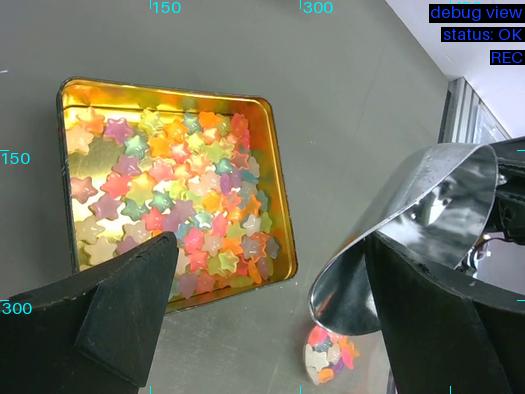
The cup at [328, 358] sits 25.3 centimeters from the gripper's fingertips.
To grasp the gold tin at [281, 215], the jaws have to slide right.
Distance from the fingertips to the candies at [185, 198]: 15.5 centimeters.
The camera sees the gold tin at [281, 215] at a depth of 30.5 centimeters.
